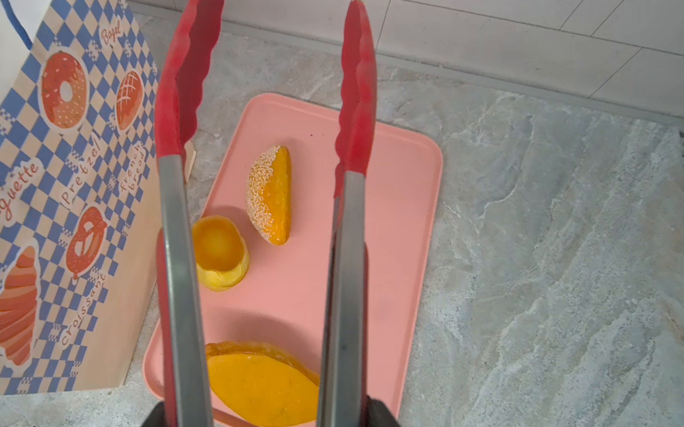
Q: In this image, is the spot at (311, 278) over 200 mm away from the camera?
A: Yes.
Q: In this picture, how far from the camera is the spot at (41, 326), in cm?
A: 22.9 cm.
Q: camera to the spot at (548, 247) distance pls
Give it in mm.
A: 507 mm.
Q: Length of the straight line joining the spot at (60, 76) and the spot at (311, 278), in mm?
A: 311 mm.
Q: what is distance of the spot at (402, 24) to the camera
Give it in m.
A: 0.559 m.
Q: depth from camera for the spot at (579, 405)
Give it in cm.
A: 44.9 cm.
